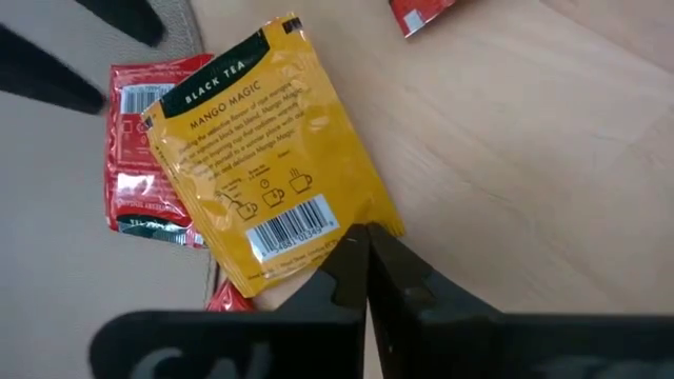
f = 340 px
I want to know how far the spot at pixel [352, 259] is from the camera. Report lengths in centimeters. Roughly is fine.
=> 8 cm
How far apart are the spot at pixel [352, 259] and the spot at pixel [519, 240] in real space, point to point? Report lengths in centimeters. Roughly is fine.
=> 4 cm
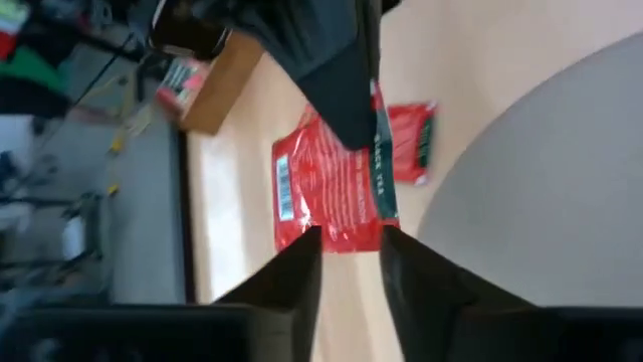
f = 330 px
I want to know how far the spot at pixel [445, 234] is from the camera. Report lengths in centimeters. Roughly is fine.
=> 24 cm
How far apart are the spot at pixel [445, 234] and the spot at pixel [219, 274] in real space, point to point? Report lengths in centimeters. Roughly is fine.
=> 27 cm
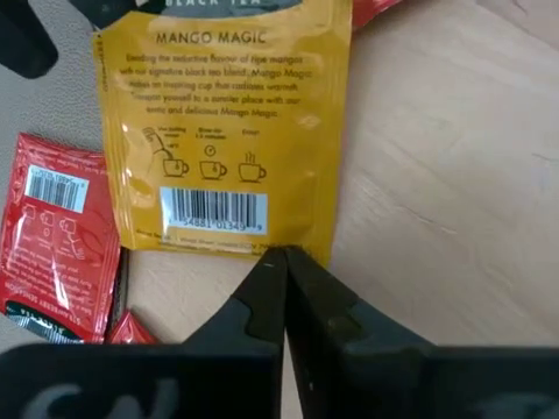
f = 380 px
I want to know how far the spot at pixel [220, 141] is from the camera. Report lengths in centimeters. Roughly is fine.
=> 10 cm
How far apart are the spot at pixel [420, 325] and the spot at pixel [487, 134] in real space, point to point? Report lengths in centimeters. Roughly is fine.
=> 5 cm
